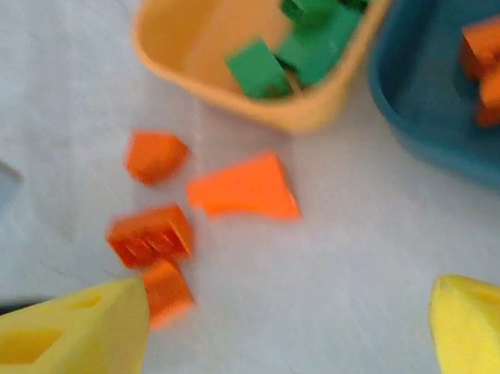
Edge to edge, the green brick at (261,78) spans 31 mm.
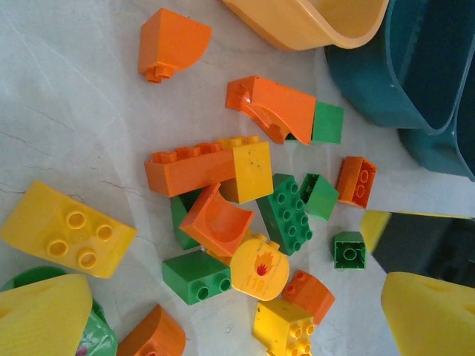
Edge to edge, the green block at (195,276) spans 41 mm.
